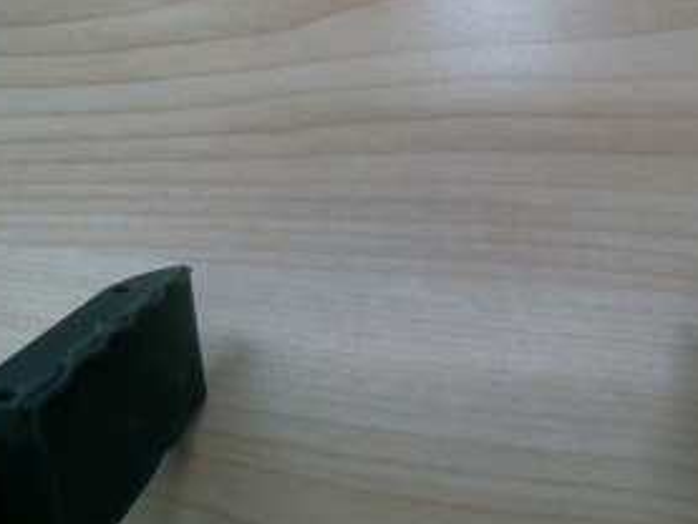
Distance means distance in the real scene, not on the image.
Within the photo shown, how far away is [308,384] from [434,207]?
4.3 cm

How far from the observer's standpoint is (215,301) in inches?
4.33

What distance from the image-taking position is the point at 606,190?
109 mm

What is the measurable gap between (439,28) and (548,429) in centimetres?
9.8

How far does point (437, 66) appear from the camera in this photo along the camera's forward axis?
129 mm

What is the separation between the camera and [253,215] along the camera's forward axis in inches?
4.61

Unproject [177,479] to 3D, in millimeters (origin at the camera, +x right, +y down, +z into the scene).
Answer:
(-28, 37, 97)

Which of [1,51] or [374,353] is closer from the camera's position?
[374,353]

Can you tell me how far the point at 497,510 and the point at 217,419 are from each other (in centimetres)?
5.0

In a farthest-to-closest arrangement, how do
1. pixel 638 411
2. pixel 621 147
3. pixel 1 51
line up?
pixel 1 51, pixel 621 147, pixel 638 411

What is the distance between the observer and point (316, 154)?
122mm

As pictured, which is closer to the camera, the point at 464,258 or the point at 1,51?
the point at 464,258

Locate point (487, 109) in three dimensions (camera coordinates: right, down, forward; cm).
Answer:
(3.2, -3.5, 12.2)

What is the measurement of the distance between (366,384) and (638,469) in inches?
1.92

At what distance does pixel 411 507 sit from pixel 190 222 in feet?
0.232

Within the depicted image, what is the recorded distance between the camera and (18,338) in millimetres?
112

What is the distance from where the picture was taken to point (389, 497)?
0.091 m

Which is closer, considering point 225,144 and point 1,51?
point 225,144

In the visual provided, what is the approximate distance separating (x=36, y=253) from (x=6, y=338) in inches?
0.71

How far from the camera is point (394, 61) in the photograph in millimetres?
131

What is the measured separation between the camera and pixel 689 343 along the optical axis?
9.4cm

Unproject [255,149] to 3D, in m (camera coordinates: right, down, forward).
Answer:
(-0.020, -0.025, 0.124)

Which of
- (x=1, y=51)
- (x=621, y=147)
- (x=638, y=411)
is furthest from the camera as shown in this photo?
(x=1, y=51)
